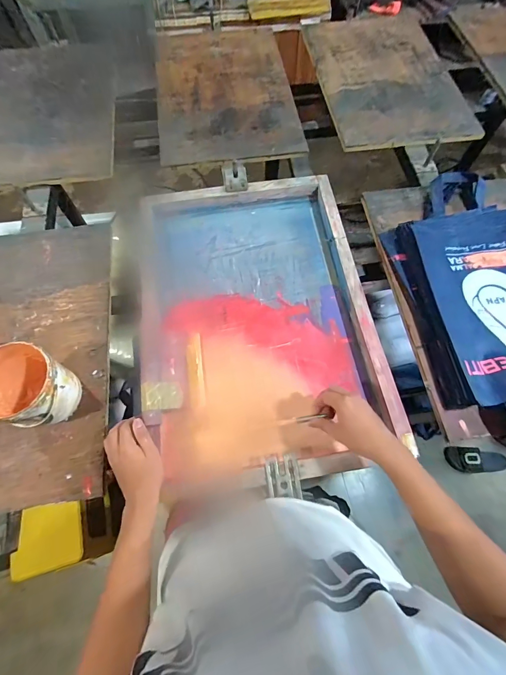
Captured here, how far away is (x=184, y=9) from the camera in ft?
5.482

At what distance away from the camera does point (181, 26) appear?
1676 millimetres

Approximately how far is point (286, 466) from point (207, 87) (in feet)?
3.730

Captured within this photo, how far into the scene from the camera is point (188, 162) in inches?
34.96

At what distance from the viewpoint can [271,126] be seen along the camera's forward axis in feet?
3.101

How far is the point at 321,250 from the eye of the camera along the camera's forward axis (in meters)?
0.756

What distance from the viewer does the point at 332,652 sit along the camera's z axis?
0.219 m

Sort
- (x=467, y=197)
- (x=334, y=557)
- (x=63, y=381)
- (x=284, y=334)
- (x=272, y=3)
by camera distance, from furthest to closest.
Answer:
(x=272, y=3)
(x=467, y=197)
(x=284, y=334)
(x=63, y=381)
(x=334, y=557)

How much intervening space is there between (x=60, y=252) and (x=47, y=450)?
0.453m

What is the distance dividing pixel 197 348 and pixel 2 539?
0.462 m

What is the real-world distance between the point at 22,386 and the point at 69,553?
2.613ft

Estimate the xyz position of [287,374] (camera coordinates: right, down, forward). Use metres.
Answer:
(0.067, 0.072, 0.638)

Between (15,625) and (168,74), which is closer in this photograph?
(168,74)

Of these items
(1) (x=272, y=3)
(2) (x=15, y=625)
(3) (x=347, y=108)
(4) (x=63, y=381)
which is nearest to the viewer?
(4) (x=63, y=381)

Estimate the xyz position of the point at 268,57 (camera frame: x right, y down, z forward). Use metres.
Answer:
(0.052, -0.928, 1.080)

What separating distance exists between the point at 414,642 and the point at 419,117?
1.144m

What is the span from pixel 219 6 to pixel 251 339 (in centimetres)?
194.4

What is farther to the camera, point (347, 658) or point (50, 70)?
point (50, 70)

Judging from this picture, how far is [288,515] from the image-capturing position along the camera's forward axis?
0.394 metres

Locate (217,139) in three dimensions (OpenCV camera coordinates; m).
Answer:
(-0.101, -0.568, 0.937)

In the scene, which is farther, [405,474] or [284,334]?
[284,334]

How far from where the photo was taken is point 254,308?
70.0 centimetres

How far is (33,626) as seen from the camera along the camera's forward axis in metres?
1.259
